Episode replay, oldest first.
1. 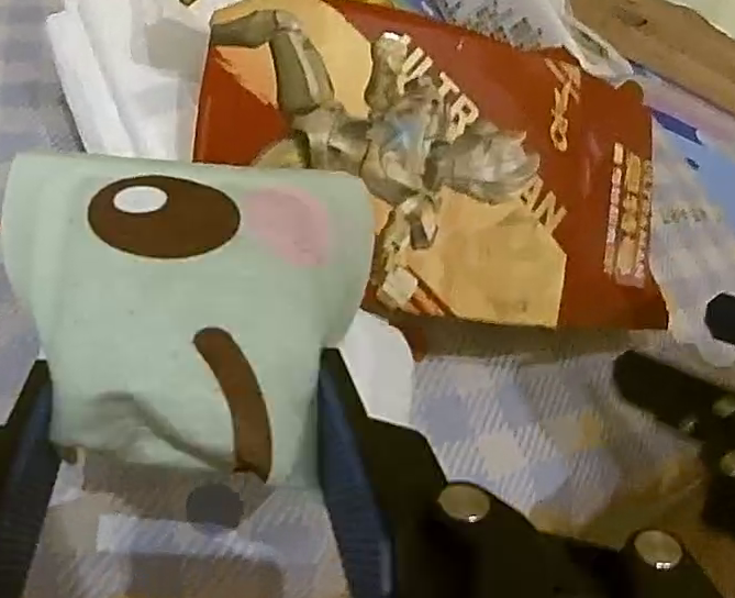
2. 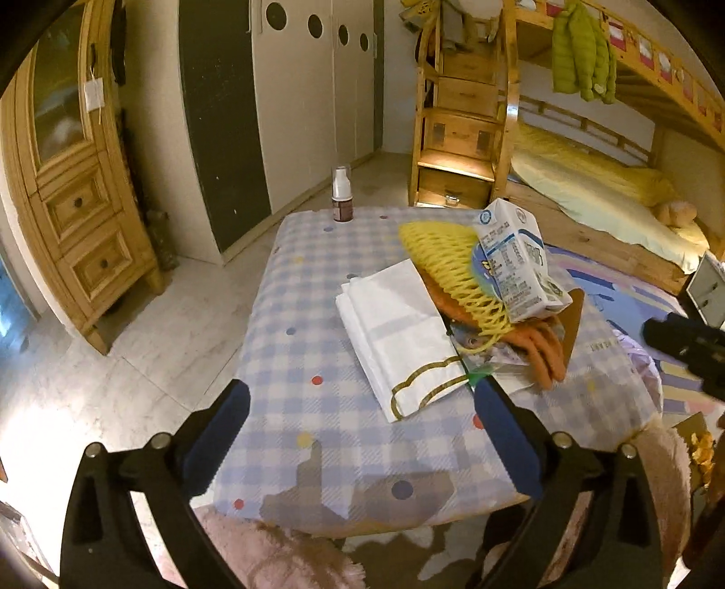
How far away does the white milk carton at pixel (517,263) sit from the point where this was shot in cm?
19.7 centimetres
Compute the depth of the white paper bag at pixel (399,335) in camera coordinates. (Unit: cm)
22.4 centimetres
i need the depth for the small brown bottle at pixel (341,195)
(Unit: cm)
41.1 centimetres
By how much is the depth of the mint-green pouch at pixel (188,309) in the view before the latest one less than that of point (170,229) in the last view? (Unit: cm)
93.7 centimetres
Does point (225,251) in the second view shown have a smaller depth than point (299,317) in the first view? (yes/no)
No
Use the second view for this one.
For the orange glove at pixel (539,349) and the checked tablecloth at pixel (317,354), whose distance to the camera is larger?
The checked tablecloth
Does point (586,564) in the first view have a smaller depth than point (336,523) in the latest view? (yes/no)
Yes
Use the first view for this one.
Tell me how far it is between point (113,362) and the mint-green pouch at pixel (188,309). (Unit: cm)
1.5 centimetres
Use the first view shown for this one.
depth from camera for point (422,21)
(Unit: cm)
18.4 centimetres
